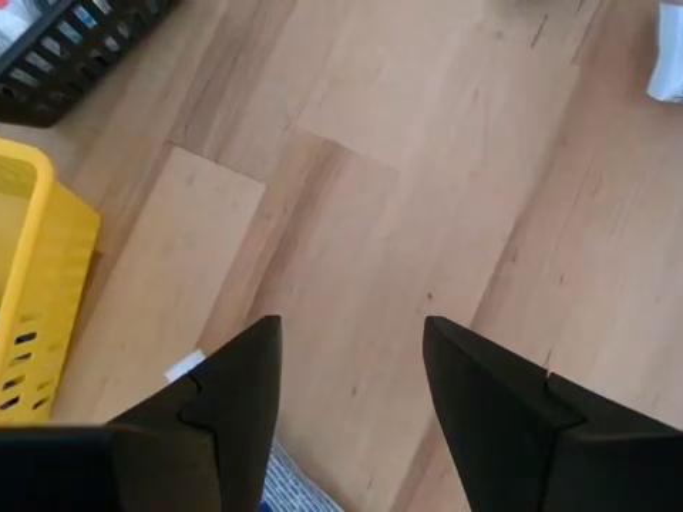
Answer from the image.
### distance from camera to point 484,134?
0.181 metres

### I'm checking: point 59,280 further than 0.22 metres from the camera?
No

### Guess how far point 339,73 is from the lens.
0.182 metres

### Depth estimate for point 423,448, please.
0.173 metres

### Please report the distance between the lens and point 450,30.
0.183 metres

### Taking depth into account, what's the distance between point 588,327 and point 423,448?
0.076 metres

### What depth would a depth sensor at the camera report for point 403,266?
0.177 metres

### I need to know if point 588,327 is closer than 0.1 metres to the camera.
No

